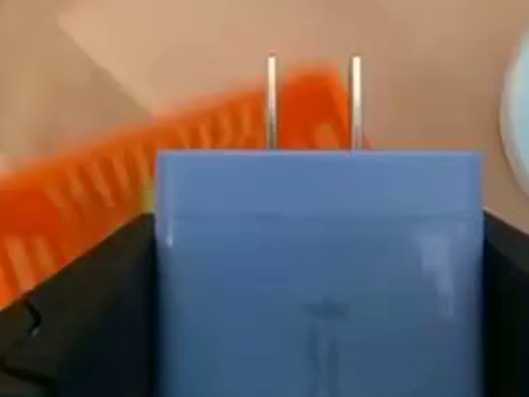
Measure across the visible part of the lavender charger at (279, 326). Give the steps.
Physical size: about 4.3 cm
Edges: (160, 326), (480, 326)
Size in the image = 480 - 160 = 320 px
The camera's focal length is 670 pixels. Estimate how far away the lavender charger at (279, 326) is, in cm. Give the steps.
Depth = focal length * physical size / size in the image = 670 * 4.3 / 320 = 9.0 cm
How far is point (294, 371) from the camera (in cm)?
8.9
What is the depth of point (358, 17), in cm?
27.1
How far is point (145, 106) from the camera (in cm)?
25.2
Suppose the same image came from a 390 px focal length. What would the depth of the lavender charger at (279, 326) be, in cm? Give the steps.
Depth = focal length * physical size / size in the image = 390 * 4.3 / 320 = 5.2 cm
